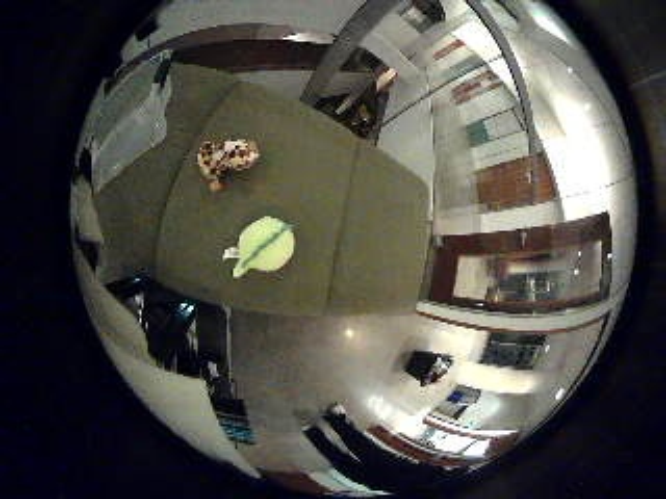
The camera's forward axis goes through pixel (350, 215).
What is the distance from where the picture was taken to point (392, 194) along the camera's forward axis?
729 millimetres

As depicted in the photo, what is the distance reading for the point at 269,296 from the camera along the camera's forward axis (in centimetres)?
38.3

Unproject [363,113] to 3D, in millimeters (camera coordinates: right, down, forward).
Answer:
(357, -3514, 5015)

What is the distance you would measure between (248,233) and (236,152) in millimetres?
200

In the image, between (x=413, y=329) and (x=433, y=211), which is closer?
(x=413, y=329)

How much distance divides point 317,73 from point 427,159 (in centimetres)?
415.5

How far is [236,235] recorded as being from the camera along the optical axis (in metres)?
0.356

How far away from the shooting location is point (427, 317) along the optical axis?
4.142 feet

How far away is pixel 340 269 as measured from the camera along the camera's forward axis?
20.64 inches

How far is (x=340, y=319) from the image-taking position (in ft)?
3.094

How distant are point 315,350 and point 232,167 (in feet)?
3.721

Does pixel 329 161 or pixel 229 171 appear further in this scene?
pixel 329 161

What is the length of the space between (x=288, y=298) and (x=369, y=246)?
1.145 ft

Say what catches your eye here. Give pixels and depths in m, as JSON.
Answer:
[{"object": "olive-green table", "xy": [344, 208], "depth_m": 0.572}, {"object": "brown spotted toy animal", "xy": [227, 156], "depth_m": 0.304}, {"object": "pale green toy", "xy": [263, 246], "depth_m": 0.302}]

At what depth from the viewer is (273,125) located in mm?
455

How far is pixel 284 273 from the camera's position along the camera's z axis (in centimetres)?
41.8

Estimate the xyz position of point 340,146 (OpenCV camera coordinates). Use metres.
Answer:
(-0.052, -0.261, 0.598)
